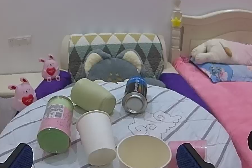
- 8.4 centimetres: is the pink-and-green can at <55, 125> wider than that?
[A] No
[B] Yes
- [A]
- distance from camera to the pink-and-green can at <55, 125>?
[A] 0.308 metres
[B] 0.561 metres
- [A]
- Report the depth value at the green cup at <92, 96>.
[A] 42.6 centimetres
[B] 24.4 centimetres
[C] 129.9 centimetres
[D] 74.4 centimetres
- [A]
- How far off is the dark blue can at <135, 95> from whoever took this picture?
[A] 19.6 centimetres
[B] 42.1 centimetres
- [B]
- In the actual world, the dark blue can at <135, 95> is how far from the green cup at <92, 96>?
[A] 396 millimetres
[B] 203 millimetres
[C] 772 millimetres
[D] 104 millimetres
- [D]
